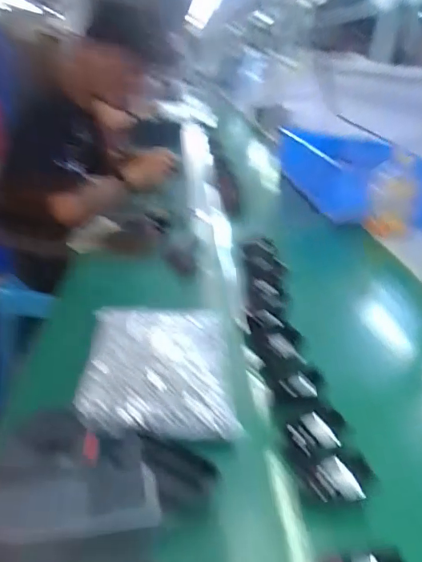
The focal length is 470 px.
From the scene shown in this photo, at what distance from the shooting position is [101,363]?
53.9 cm

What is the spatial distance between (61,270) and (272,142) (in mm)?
1190

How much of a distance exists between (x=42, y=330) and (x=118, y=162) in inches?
22.60

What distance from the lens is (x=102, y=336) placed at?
595 millimetres

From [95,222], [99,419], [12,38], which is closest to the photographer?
[99,419]

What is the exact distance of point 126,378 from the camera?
20.55 inches

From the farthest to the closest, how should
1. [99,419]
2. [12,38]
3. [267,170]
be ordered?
[267,170]
[12,38]
[99,419]

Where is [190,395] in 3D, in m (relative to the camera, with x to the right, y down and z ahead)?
(-0.023, 0.125, 0.513)

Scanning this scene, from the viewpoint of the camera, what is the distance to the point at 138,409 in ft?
1.62

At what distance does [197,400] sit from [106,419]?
99mm

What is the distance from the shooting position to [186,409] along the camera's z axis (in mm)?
503

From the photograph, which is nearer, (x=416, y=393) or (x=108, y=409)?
(x=108, y=409)

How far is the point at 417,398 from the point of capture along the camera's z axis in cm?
104.1

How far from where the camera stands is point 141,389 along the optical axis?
1.673 ft

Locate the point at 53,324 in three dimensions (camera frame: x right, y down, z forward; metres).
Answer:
(-0.488, 0.134, 1.421)

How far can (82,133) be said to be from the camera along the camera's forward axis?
129.7 cm

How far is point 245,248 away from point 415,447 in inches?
21.77

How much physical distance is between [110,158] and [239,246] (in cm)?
58.6

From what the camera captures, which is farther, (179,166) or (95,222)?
(179,166)

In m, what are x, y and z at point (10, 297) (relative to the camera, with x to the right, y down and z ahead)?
(-0.608, 0.049, 1.391)

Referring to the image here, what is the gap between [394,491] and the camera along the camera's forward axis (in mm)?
1013

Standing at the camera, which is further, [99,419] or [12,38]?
[12,38]

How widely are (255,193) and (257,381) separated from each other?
1.17m
